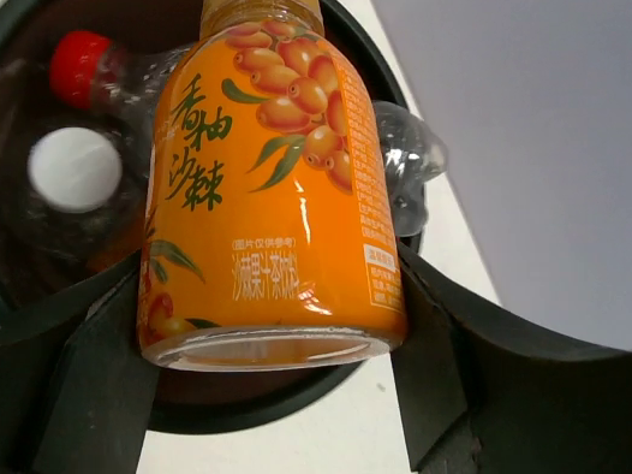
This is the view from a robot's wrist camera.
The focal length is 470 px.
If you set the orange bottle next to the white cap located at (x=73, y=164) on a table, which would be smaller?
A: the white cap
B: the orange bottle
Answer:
A
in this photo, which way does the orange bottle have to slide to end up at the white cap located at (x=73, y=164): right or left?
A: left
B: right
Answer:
A
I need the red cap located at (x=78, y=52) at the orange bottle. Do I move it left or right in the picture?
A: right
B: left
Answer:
A
